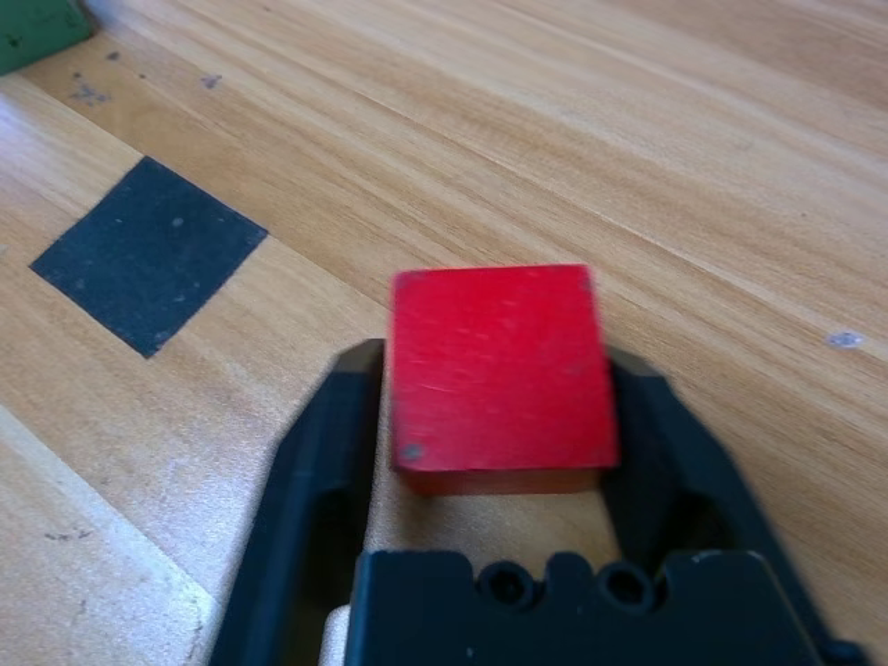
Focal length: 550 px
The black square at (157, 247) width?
Probably around 0.048 m.
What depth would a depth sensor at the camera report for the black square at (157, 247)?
Close to 0.160 m.
